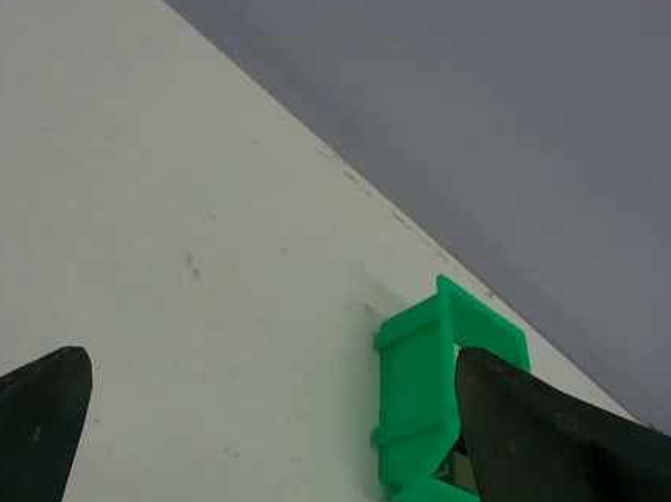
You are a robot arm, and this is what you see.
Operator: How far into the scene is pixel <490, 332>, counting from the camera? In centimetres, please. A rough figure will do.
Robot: 55 cm.
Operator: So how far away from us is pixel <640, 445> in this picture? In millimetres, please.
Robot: 85 mm.
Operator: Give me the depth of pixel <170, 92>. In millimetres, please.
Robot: 494 mm.
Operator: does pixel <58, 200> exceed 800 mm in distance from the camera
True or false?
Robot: False.
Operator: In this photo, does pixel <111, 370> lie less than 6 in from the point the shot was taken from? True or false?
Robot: False.
